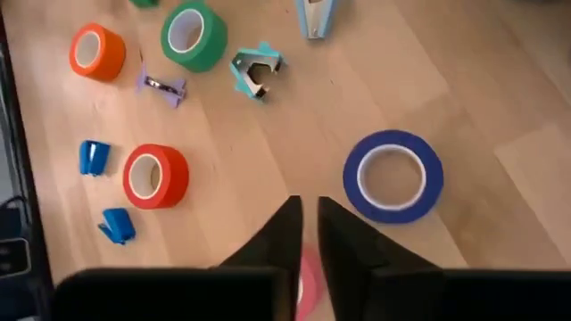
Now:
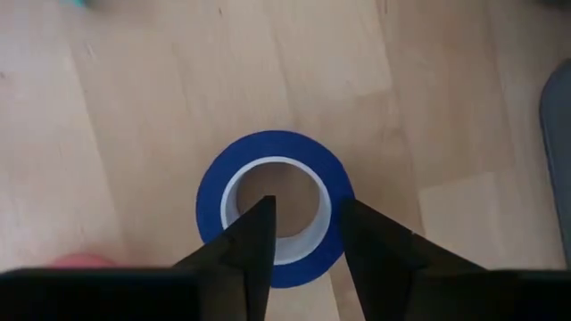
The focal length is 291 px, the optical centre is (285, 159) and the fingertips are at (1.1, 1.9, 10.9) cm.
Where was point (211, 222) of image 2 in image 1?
[354, 193]
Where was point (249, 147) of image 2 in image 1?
[365, 145]
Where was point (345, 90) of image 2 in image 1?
[417, 100]
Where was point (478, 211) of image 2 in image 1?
[552, 153]
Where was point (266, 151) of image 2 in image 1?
[375, 144]
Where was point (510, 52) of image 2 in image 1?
[535, 39]
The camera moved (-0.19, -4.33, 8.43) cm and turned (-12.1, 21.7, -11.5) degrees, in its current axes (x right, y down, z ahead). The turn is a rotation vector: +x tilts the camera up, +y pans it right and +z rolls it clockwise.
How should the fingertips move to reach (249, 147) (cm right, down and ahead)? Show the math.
Match in image 1: (365, 145)
Lens distortion: small
Without the rotation = (365, 145) rotated by (12.1, -21.7, 11.5) degrees = (261, 88)
Shift in y = 88 - 147 = -59 px
Pixels from centre = 88 - 159 = -71 px
Depth = (focal length * move down - pixels from centre * move ahead) / shift = (291 * (-4.33) - (-71) * 8.43) / (-59) = (-1260.03 - (-598.53)) / (-59) = -661.5 / (-59) = 11.2 cm
Right of the camera = (x - centre x) * depth / focal length = (249 - 285) * 11.2 / 291 = -1.4 cm
Down from the camera = (y - centre y) * depth / focal length = (147 - 159) * 11.2 / 291 = -0.5 cm
From the fingertips = (right, down, depth) - fingertips = (-1.4, -0.5, 11.2) - (1.1, 1.9, 10.9) = (-2.5, -2.4, 0.3) cm
Is that point where the fingertips would close? no
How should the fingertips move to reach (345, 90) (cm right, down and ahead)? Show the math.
Match in image 1: (417, 100)
Lens distortion: small
Without the rotation = (417, 100) rotated by (12.1, -21.7, 11.5) degrees = (317, 58)
Shift in y = 58 - 90 = -32 px
Pixels from centre = 58 - 159 = -101 px
Depth = (focal length * move down - pixels from centre * move ahead) / shift = (291 * (-4.33) - (-101) * 8.43) / (-32) = (-1260.03 - (-851.43)) / (-32) = -408.6 / (-32) = 12.8 cm
Right of the camera = (x - centre x) * depth / focal length = (345 - 285) * 12.8 / 291 = 2.6 cm
Down from the camera = (y - centre y) * depth / focal length = (90 - 159) * 12.8 / 291 = -3.0 cm
From the fingertips = (right, down, depth) - fingertips = (2.6, -3.0, 12.8) - (1.1, 1.9, 10.9) = (1.5, -4.9, 1.9) cm
Is that point where the fingertips would close? no
